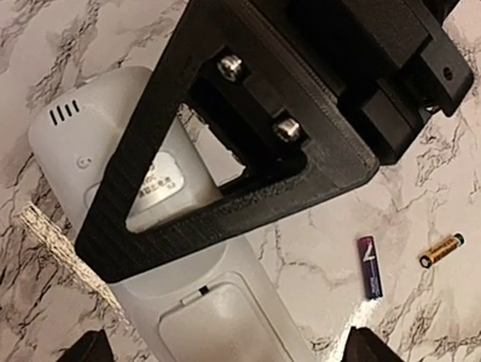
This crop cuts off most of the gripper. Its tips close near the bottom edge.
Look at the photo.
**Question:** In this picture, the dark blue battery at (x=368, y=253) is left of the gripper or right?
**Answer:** right

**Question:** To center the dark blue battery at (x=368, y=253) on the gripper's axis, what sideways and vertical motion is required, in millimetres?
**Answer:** right: 95 mm, down: 86 mm

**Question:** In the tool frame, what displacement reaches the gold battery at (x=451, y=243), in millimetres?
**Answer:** right: 169 mm, down: 93 mm, forward: 151 mm

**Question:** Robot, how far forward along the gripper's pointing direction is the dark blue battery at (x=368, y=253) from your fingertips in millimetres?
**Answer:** 139 mm

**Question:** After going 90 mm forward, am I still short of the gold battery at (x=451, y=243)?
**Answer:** yep

